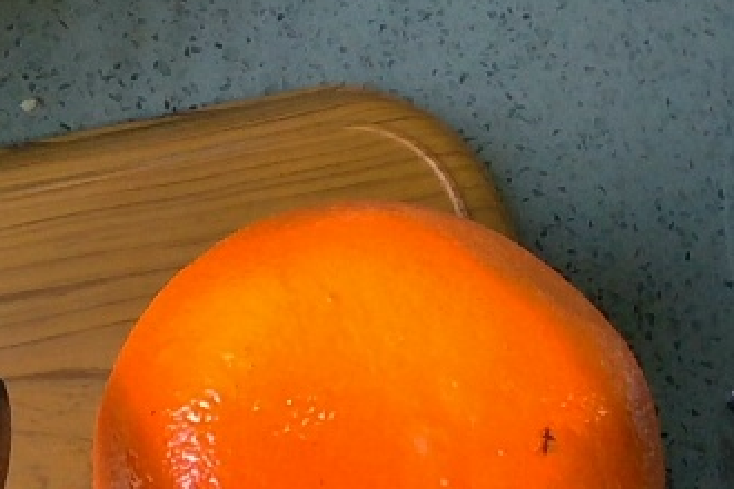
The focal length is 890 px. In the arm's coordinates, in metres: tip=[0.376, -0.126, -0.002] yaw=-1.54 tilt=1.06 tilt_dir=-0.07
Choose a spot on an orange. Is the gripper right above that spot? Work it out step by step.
Orange: pixel (379, 461)
Where the gripper would land: (356, 405)
Offset right in the picture ~ 0.000 m
Offset up in the picture ~ -0.008 m
Picture right, in the arm's axes = (cos(yaw), sin(yaw)) = (cos(-1.54), sin(-1.54)) = (0.031, -1.000)
Picture up, in the arm's axes = (-sin(yaw), cos(yaw)) = (1.000, 0.031)
Move = offset right * picture right + offset up * picture up = 0.000 * (0.031, -1.000) + (-0.008) * (1.000, 0.031) = (-0.008, 0.000) m
Goal = tip + move = (0.376, -0.126) + (-0.008, 0.000) = (0.368, -0.126) m
Length of the move = sqrt((-0.008)**2 + 0.000**2) = 0.008 m
Lined up (within 0.02 m)? 0.008 < 0.02, so yes
